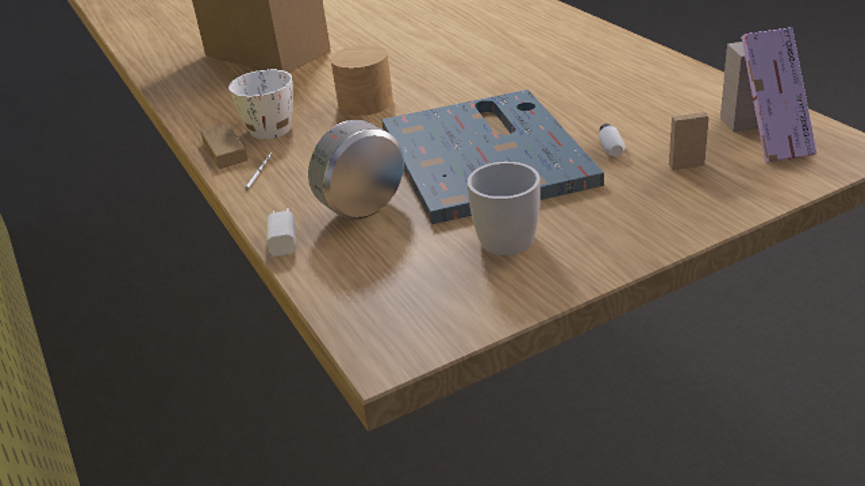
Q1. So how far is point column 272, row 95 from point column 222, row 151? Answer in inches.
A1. approx. 3 in

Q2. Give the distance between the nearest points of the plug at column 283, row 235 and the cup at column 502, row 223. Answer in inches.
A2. approx. 6 in

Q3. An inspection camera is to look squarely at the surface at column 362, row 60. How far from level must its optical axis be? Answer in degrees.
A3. approx. 89 degrees

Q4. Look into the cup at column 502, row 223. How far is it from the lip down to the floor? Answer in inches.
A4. approx. 2 in

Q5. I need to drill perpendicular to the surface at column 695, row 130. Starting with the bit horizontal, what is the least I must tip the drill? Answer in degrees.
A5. approx. 0 degrees

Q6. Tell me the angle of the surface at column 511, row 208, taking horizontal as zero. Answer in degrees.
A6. approx. 89 degrees

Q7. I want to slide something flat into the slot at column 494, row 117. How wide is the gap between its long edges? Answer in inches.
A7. approx. 1 in

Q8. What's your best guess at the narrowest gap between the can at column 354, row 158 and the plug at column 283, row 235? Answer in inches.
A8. approx. 1 in

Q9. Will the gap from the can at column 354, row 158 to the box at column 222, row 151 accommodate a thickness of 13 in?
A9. no

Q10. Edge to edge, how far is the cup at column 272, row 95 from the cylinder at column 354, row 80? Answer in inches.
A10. approx. 2 in

